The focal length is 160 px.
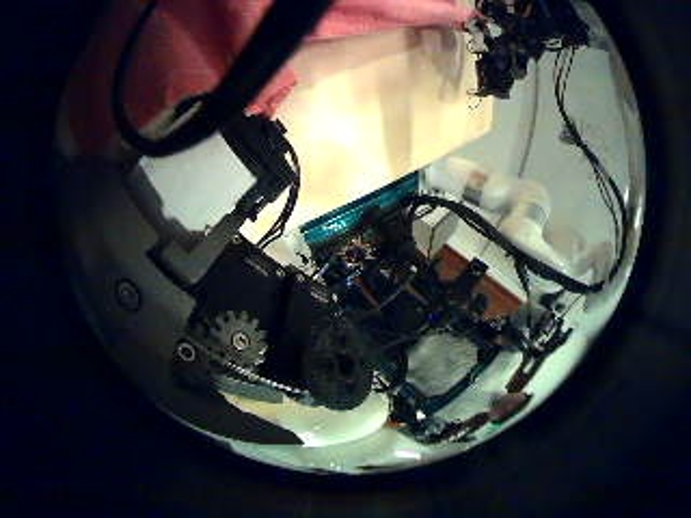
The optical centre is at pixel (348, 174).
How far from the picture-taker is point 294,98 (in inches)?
6.58

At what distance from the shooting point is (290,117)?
173 millimetres

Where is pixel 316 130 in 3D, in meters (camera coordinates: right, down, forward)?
(-0.039, -0.054, 0.195)

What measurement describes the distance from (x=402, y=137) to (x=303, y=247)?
0.283 meters

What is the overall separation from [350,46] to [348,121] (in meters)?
0.099

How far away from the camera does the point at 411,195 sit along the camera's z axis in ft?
1.415

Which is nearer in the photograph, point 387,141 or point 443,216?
point 387,141

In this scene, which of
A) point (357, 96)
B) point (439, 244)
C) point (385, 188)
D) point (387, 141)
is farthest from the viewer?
point (439, 244)

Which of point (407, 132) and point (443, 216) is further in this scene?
point (443, 216)

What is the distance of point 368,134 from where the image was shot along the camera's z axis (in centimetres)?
23.5

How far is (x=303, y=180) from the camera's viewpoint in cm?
21.1

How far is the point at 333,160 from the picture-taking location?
0.733 feet

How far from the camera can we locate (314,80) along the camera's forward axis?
0.169 m

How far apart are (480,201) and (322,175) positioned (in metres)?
0.338

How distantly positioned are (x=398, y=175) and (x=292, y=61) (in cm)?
25.3

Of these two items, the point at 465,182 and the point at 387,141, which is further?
the point at 465,182

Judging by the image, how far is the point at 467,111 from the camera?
0.359 metres

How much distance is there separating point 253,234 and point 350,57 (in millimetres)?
269

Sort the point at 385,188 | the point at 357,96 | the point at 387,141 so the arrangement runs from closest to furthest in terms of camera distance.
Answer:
the point at 357,96
the point at 387,141
the point at 385,188

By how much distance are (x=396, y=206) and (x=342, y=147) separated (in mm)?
269

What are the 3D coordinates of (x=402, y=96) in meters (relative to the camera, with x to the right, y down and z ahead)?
(0.087, -0.126, 0.238)

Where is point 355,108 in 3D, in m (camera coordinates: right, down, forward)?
(0.009, -0.088, 0.209)

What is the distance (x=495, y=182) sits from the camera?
0.889 ft
